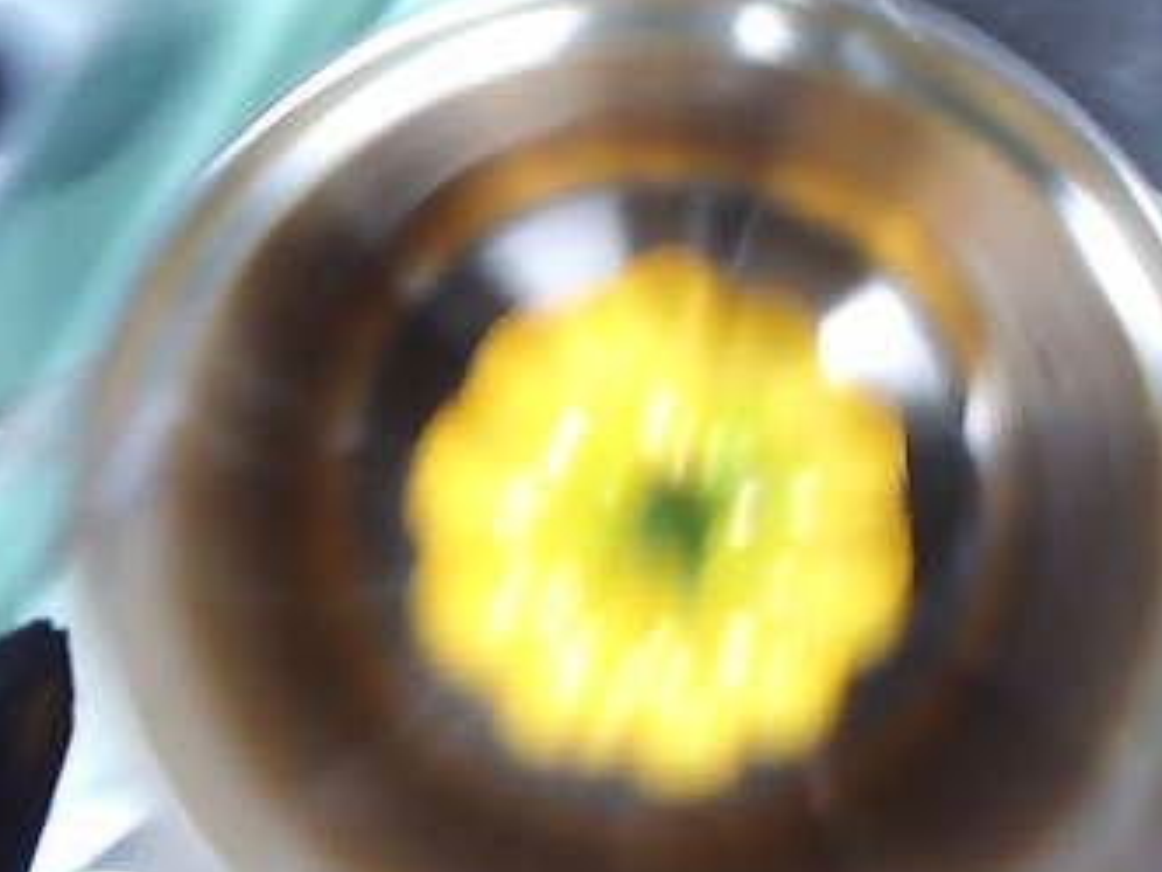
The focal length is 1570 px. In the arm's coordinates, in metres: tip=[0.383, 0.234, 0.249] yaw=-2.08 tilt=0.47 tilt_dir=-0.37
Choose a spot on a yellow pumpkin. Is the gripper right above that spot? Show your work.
Yellow pumpkin: at (666, 516)
Going straight down, the gripper lands at: (687, 564)
Error right in the image ≈ -0.003 m
Error up in the image ≈ 0.006 m
Image right, in the arm's axes = (cos(yaw), sin(yaw)) = (cos(-2.08), sin(-2.08)) = (-0.487, -0.873)
Image up, in the arm's axes = (-sin(yaw), cos(yaw)) = (0.873, -0.487)
Move = error right × image right + error up × image up = -0.003 × (-0.487, -0.873) + 0.006 × (0.873, -0.487) = (0.007, 0.000) m
New position = tip + move = (0.383, 0.234) + (0.007, 0.000) = (0.390, 0.234) m
Length of the move = √(0.007² + 0.000²) = 0.007 m
Lined up (within 0.02 m)? 0.007 < 0.02, so yes
